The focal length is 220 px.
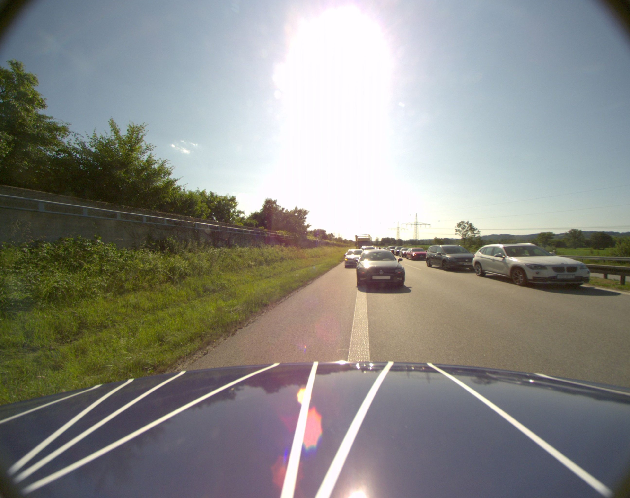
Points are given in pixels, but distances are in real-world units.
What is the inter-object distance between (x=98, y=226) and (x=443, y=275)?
14775 millimetres

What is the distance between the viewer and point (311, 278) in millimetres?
11656

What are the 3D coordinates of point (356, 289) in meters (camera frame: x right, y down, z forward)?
(1.56, 1.50, 8.68)

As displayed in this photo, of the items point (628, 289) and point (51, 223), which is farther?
point (628, 289)

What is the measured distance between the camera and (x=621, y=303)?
229 inches

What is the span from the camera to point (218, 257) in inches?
420

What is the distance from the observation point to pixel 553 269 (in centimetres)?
723

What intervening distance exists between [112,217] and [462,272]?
54.4 feet

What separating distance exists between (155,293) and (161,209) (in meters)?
4.83

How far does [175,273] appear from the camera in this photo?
7.56m

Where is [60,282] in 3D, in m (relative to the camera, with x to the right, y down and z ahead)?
(-5.58, 0.69, 4.83)

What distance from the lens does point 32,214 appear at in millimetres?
5240

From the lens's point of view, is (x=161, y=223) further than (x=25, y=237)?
Yes

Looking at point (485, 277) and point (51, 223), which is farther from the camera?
point (485, 277)

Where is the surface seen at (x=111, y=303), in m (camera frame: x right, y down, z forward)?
(-4.92, 1.25, 5.32)

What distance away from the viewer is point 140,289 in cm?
624

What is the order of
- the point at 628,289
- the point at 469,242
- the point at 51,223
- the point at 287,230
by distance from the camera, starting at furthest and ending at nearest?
the point at 469,242, the point at 287,230, the point at 628,289, the point at 51,223

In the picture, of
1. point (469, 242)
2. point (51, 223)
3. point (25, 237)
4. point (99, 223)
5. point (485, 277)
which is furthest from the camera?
point (469, 242)

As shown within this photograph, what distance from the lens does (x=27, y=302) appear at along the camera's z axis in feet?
13.6

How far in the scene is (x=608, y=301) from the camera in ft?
20.1

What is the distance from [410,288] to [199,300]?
7646 mm

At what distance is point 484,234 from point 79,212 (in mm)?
71787

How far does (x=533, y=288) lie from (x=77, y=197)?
16.2 metres
